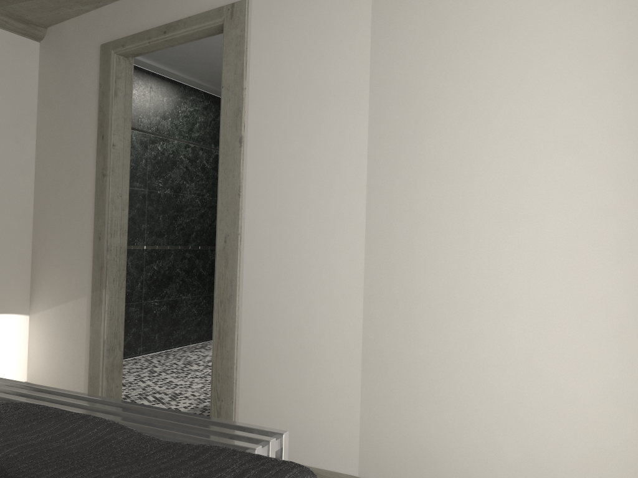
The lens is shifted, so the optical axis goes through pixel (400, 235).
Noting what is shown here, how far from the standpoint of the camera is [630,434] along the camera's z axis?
204 centimetres

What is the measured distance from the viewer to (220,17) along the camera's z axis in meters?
3.15

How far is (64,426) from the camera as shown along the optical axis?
1078 millimetres

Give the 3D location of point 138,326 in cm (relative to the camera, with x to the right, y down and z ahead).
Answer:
(-254, 89, 528)

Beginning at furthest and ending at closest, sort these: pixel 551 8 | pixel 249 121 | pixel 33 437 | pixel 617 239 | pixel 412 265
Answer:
pixel 249 121, pixel 412 265, pixel 551 8, pixel 617 239, pixel 33 437

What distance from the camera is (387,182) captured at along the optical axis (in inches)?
105

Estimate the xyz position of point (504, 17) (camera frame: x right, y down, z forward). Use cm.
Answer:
(45, -95, 236)

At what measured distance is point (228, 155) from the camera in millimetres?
3076

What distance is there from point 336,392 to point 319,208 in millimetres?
948

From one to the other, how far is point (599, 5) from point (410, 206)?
115 cm

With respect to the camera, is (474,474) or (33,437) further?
(474,474)

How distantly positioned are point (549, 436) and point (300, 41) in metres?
2.28

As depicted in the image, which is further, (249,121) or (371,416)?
(249,121)

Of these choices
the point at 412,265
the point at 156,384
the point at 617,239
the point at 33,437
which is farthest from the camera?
the point at 156,384

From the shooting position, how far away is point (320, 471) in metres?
2.76

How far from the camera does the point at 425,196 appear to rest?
2.55m

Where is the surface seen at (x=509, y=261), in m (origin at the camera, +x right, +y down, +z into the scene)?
(0.46, 0.11, 2.31)

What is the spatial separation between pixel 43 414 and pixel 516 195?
179cm

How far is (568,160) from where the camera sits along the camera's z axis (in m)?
2.19

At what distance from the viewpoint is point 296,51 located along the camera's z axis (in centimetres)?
291

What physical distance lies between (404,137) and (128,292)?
3.77 m

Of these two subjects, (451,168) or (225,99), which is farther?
(225,99)

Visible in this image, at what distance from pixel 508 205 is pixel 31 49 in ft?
13.5
